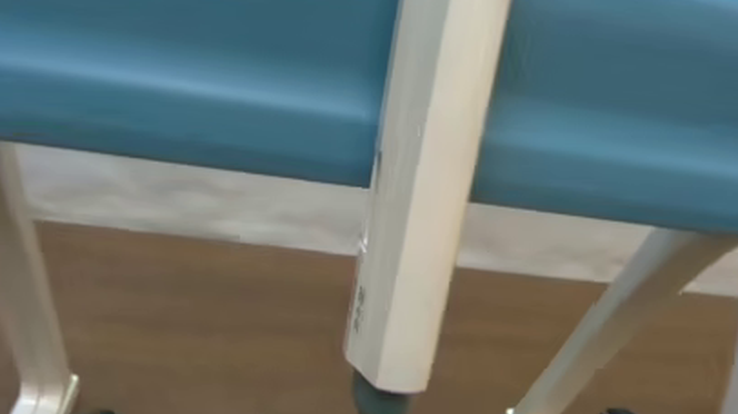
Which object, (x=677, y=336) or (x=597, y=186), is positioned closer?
(x=597, y=186)

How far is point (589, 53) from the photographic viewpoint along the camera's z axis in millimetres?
158

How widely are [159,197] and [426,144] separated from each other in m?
0.386

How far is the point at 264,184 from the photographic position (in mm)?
483

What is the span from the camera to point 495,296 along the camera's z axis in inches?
20.21

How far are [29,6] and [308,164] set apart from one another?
79 mm

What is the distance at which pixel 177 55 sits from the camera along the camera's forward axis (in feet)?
0.505

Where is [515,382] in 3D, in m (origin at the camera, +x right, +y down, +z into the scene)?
(0.105, 0.126, 0.422)

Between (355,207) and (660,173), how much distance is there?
0.341 metres

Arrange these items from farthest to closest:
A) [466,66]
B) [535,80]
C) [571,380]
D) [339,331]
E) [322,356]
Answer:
1. [339,331]
2. [322,356]
3. [571,380]
4. [535,80]
5. [466,66]

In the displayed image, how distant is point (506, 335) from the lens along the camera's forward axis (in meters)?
0.469

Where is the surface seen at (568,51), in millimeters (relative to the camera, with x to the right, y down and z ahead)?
(52, -40, 158)

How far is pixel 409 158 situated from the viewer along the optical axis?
0.456 feet

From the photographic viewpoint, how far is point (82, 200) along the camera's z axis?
0.469 m

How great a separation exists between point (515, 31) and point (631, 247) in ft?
1.509

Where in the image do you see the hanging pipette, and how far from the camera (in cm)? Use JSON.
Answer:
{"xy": [426, 177], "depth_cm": 13.7}

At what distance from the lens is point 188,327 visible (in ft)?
1.339

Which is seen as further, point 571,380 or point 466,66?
point 571,380
